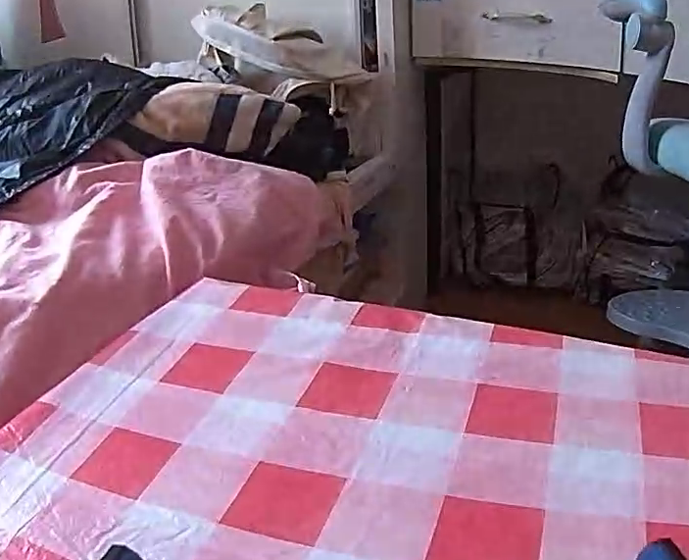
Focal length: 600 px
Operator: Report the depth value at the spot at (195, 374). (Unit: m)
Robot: 0.45
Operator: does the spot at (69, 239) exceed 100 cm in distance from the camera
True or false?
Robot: False.
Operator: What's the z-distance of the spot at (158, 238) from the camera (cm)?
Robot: 63
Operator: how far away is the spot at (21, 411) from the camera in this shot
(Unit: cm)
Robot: 41
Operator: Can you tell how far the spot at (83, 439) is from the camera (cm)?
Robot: 38
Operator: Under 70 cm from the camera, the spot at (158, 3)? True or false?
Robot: False.
